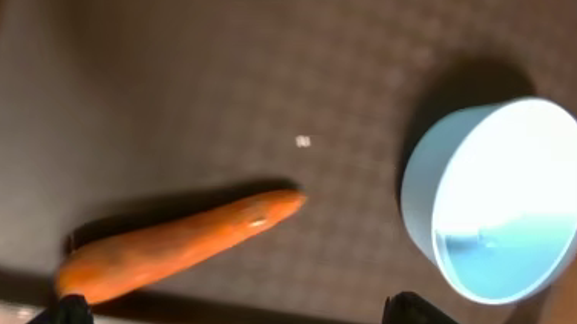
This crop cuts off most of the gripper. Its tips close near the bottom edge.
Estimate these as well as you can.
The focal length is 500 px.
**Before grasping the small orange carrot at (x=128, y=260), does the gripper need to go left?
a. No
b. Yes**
b

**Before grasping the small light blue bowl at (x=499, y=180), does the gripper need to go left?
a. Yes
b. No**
b

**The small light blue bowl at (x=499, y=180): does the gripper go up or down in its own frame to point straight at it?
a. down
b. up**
a

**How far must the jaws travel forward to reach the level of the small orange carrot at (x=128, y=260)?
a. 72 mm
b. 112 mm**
b

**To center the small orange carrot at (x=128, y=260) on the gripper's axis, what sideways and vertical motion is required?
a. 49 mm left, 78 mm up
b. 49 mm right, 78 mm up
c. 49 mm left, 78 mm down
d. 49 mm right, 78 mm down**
c

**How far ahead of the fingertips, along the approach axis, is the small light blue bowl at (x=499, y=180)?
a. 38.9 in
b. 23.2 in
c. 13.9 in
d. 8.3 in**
d

